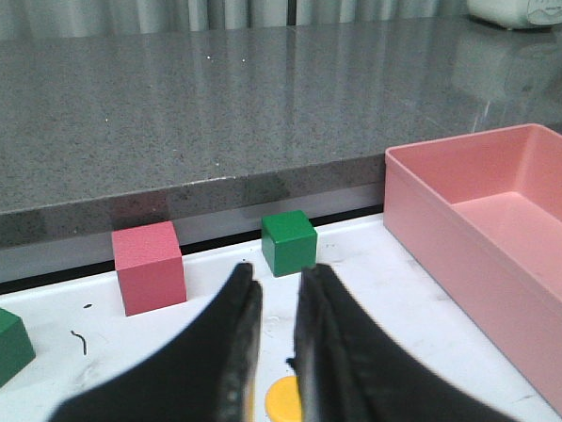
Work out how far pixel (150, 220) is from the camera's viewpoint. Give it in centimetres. Depth: 48.9 cm.
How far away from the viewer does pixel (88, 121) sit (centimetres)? 60.0 cm.
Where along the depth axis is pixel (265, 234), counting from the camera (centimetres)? Its depth is about 50.4 cm.
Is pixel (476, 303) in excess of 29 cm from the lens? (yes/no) yes
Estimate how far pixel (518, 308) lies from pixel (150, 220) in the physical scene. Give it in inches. 14.0 in
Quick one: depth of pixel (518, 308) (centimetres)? It's 38.9 cm away.
